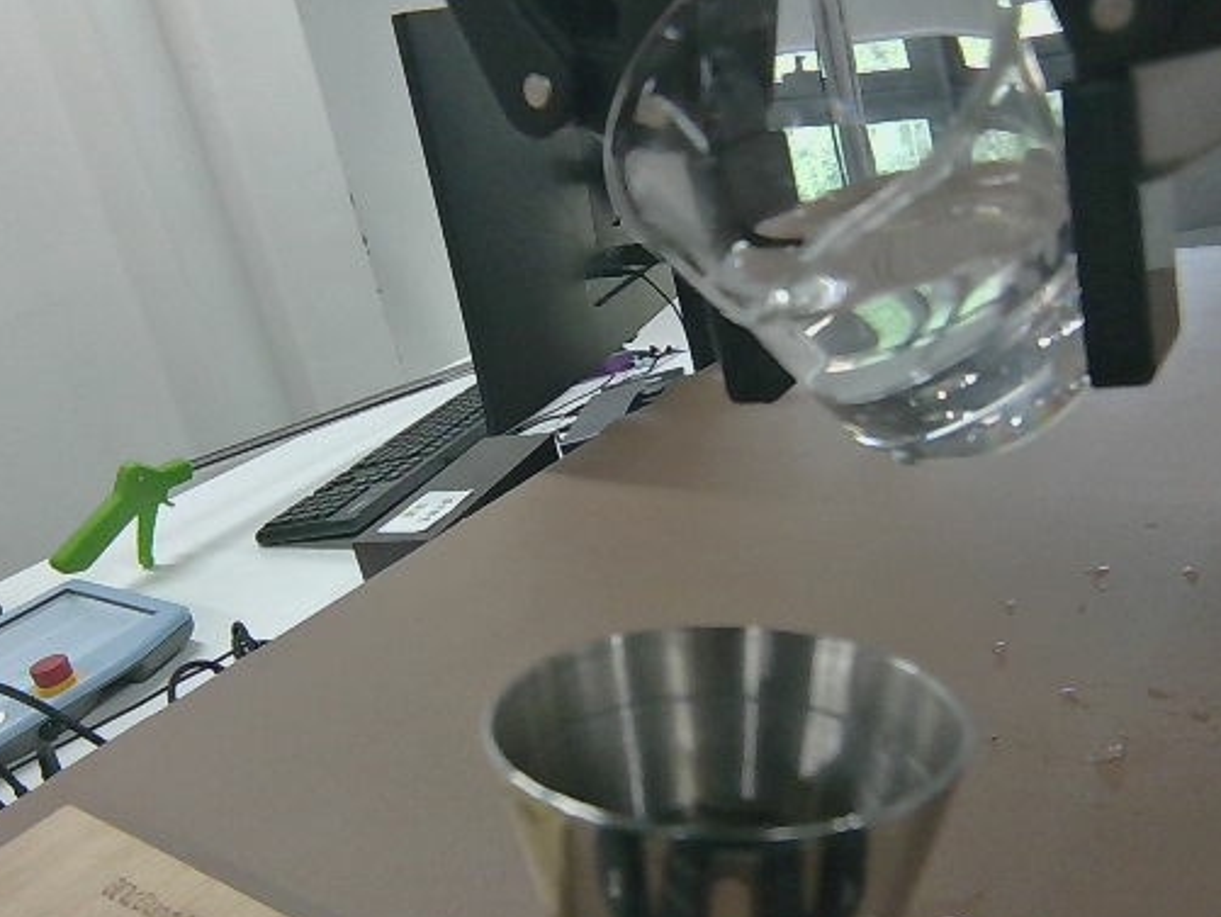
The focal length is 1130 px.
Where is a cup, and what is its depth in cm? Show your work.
Position in the image: (835, 134)
Opposite edges: (621, 211), (1060, 159)
Apparent size = √((1060 − 621)² + (211 − 159)²) = 442 px
Real size ≈ 5.3 cm
Distance = focal length × real size ÷ apparent size = 1130 × 5.3 ÷ 442 = 13.5 cm
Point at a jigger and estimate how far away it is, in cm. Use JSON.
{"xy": [728, 791], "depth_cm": 14.8}
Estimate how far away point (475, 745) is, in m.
0.55
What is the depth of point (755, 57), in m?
0.13
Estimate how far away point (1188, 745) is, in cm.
44.0
